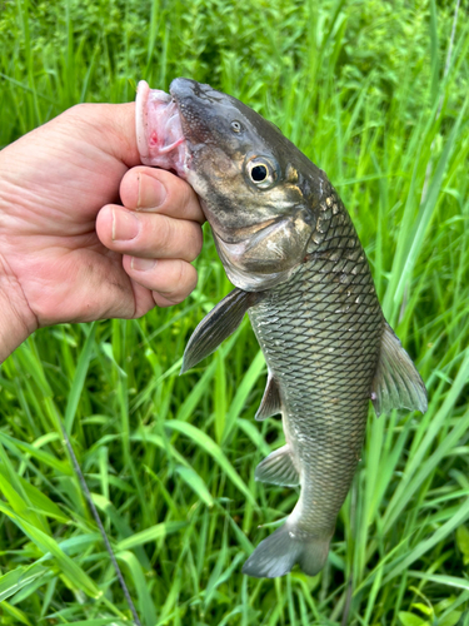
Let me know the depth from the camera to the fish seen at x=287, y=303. approximately 17.4 inches
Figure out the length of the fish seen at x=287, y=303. approximately 10.4 inches
